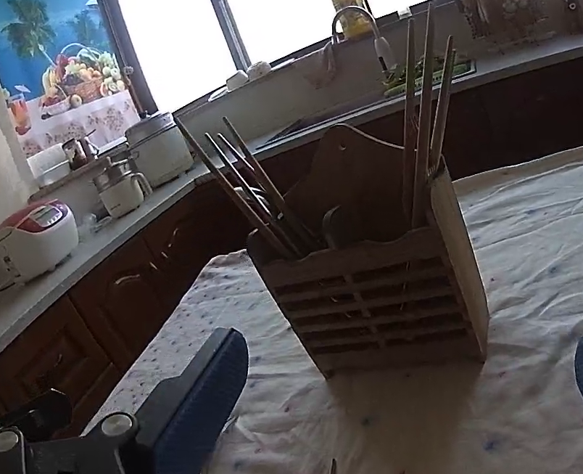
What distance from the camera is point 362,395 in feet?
1.077

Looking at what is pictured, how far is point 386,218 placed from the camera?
0.328 meters

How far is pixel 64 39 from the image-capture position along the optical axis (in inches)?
77.82

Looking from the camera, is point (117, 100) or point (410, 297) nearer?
point (410, 297)

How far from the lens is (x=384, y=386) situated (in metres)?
0.326

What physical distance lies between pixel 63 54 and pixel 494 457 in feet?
7.953

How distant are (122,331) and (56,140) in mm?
1134

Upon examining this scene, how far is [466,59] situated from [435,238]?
1.480 metres

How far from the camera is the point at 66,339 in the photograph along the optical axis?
107.7 centimetres

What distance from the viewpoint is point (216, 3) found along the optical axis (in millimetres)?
2083

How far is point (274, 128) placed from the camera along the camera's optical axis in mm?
2057

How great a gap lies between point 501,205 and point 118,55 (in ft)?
8.075

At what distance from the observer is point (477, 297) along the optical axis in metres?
0.314

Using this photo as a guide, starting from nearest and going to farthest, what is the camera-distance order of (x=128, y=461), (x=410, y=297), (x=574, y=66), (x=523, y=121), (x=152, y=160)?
(x=128, y=461) < (x=410, y=297) < (x=574, y=66) < (x=523, y=121) < (x=152, y=160)

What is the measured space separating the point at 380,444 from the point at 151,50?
100.42 inches

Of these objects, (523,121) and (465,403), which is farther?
(523,121)

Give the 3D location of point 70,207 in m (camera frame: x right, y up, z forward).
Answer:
(-0.956, 0.106, 1.741)

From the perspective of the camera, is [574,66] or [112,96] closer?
[574,66]

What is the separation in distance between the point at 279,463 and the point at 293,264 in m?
0.149

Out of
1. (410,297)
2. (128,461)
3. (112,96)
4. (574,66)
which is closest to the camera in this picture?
(128,461)

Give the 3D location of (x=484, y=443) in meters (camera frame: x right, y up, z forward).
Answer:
(0.109, -0.129, 0.233)

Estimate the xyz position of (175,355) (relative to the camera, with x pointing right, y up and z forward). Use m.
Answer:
(-0.150, -0.146, 0.537)

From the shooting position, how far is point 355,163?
333mm
